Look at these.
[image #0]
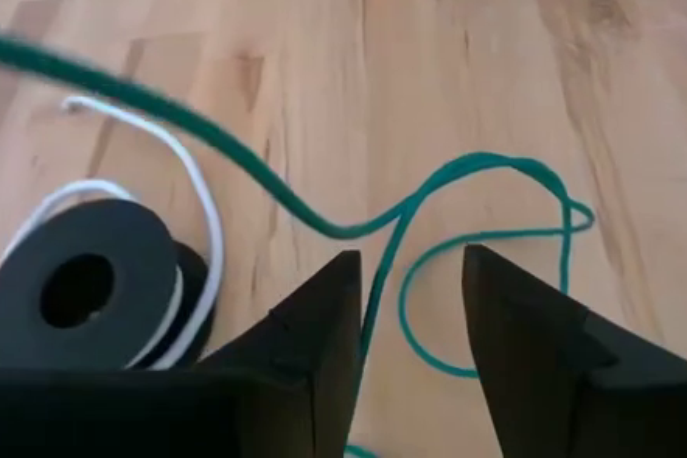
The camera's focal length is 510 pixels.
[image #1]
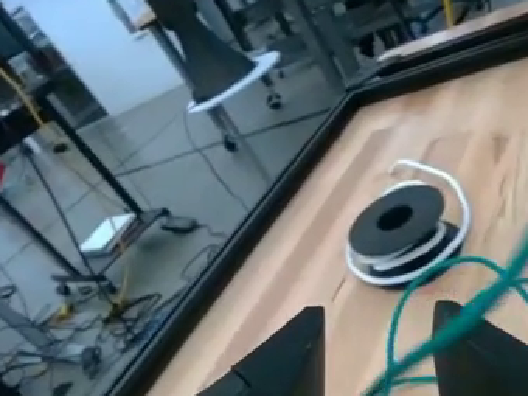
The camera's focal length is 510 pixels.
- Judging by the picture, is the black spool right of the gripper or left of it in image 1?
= right
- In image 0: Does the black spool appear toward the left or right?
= left
